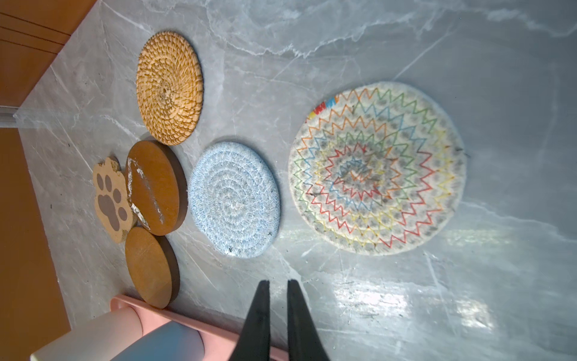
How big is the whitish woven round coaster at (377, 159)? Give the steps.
True size ≈ 10.1 cm
Opposite edges: (339, 93), (415, 246)
Apparent size = √((415 − 339)² + (246 − 93)²) = 171 px
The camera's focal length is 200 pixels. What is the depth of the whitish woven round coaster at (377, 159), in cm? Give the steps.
Depth = focal length × true size ÷ apparent size = 200 × 10.1 ÷ 171 = 11.8 cm
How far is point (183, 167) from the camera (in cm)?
22.7
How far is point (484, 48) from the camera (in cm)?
10.2
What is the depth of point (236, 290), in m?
0.214
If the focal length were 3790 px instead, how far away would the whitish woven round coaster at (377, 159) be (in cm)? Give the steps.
Depth = focal length × true size ÷ apparent size = 3790 × 10.1 ÷ 171 = 223.9 cm
